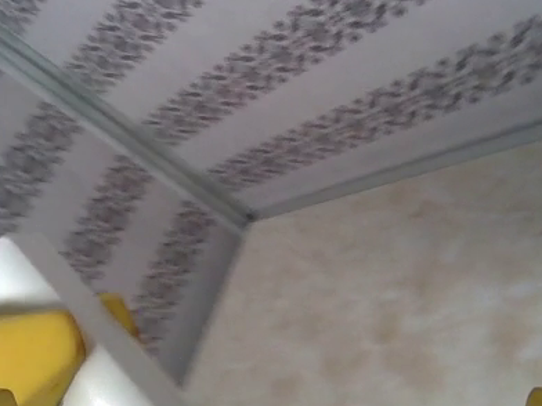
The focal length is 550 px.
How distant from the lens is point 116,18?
26.59 inches

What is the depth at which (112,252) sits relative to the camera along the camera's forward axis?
82.6 centimetres

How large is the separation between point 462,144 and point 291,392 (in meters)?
0.34

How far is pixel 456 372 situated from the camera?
46.3 centimetres

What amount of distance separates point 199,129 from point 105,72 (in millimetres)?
155

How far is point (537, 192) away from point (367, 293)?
0.20 m

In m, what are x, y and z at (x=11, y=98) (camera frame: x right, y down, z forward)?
(-0.373, -0.150, 0.778)

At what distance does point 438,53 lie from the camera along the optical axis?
55.3cm

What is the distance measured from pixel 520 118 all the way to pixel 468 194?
0.10m

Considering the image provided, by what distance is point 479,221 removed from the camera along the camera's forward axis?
1.769 feet

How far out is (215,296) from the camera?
0.92m

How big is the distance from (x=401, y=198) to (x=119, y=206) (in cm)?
43.8

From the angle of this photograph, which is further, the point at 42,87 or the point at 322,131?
the point at 42,87

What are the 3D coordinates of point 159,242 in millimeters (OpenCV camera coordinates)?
(-180, 64, 877)

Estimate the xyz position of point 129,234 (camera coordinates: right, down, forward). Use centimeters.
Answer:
(-22.1, 4.9, 84.8)

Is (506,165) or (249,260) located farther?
(249,260)

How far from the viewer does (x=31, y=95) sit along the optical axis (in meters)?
0.80

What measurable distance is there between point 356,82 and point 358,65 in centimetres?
2.5

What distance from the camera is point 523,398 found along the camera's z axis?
407 mm

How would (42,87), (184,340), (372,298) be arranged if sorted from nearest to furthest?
(372,298), (42,87), (184,340)

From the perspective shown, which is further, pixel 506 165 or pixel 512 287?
pixel 506 165

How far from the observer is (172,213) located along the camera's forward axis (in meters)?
0.90

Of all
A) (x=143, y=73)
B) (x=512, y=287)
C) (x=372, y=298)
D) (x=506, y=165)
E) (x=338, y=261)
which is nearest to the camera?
(x=512, y=287)
